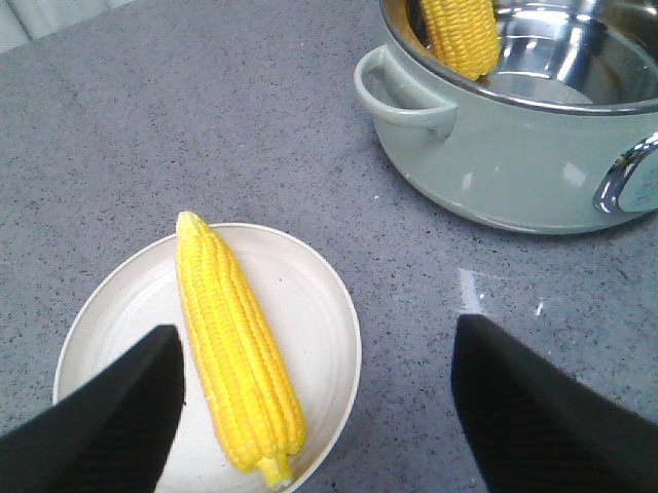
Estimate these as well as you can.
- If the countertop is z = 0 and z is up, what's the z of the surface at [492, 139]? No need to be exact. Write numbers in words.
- Four inches
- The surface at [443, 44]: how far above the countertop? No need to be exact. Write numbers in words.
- Four inches
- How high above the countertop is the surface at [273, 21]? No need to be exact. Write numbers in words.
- Zero inches
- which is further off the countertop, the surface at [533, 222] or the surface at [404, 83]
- The surface at [404, 83]
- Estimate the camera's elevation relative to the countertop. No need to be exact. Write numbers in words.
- Thirteen inches
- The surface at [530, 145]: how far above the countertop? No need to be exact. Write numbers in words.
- Four inches
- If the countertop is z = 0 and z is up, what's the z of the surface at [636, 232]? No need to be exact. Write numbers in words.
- Zero inches
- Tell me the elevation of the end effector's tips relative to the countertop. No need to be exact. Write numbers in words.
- Nine inches
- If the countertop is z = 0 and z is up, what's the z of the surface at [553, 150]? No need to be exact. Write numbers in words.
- Four inches
